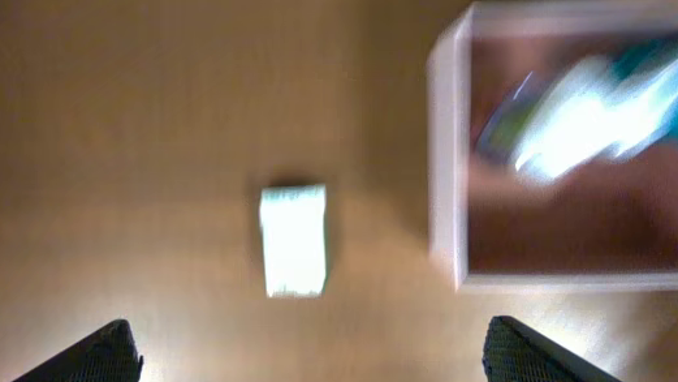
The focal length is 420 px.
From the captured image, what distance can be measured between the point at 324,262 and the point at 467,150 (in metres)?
0.171

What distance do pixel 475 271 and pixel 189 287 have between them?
0.272m

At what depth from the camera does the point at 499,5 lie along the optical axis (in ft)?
1.272

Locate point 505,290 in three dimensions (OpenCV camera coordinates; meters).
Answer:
(0.159, 0.095, 0.413)

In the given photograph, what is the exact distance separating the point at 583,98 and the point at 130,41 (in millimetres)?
383

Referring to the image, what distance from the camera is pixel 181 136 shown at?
1.319 feet

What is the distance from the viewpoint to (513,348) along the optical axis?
8.5 cm

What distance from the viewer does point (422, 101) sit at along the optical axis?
0.397 meters

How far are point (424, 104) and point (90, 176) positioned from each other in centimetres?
33.4

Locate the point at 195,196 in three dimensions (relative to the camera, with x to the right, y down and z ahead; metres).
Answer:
(-0.140, 0.005, 0.408)

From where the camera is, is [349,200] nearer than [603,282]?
No

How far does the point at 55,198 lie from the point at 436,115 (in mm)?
380

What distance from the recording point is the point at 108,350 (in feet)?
0.264

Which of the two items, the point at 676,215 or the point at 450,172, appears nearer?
the point at 450,172

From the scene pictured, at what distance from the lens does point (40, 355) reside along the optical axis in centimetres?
42.6

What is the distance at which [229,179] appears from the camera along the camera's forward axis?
40.5cm

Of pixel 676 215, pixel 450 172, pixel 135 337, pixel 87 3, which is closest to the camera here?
pixel 450 172

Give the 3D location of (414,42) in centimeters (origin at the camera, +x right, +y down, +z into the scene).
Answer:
(6.9, -13.6, 39.2)

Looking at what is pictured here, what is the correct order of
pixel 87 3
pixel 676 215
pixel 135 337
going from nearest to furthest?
pixel 676 215 → pixel 87 3 → pixel 135 337

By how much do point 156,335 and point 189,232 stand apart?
0.114 meters

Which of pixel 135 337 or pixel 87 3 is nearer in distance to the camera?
pixel 87 3

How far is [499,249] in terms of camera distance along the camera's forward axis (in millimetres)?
409

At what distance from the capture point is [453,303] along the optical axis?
1.362 feet
